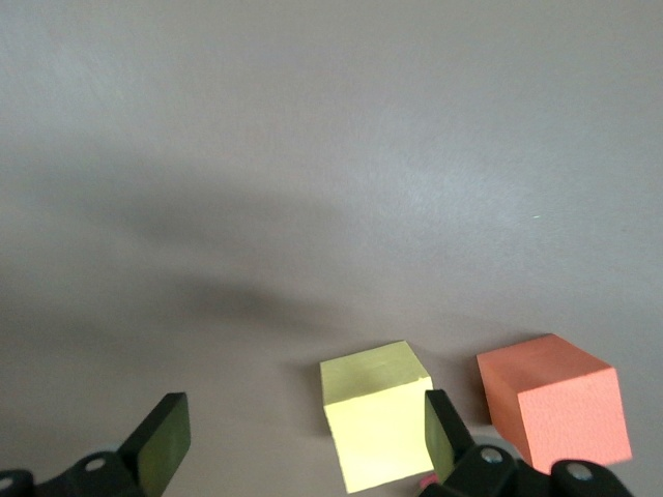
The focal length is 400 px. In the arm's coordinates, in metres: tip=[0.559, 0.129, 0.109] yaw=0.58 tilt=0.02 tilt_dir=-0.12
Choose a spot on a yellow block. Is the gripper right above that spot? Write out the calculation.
Yellow block: pixel (374, 388)
Where the gripper would land: (313, 313)
Gap right in the picture ≈ 0.037 m
Gap up in the picture ≈ -0.034 m
Picture right, in the arm's axes = (cos(yaw), sin(yaw)) = (cos(0.58), sin(0.58)) = (0.836, 0.548)
Picture up, in the arm's axes = (-sin(yaw), cos(yaw)) = (-0.548, 0.836)
Move = gap right × picture right + gap up × picture up = 0.037 × (0.836, 0.548) + (-0.034) × (-0.548, 0.836) = (0.050, -0.008) m
New position = tip + move = (0.559, 0.129) + (0.050, -0.008) = (0.609, 0.121) m
Distance to move = √(0.050² + (-0.008)²) = 0.051 m
Lined up (within 0.02 m)? 0.051 ≥ 0.02, so no
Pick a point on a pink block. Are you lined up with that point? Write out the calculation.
Pink block: pixel (553, 396)
Where the gripper would land: (313, 313)
Gap right in the picture ≈ 0.145 m
Gap up in the picture ≈ -0.040 m
Picture right, in the arm's axes = (cos(yaw), sin(yaw)) = (cos(0.58), sin(0.58)) = (0.836, 0.548)
Picture up, in the arm's axes = (-sin(yaw), cos(yaw)) = (-0.548, 0.836)
Move = gap right × picture right + gap up × picture up = 0.145 × (0.836, 0.548) + (-0.040) × (-0.548, 0.836) = (0.143, 0.046) m
New position = tip + move = (0.559, 0.129) + (0.143, 0.046) = (0.702, 0.175) m
Distance to move = √(0.143² + 0.046²) = 0.150 m
Lined up (within 0.02 m)? 0.150 ≥ 0.02, so no
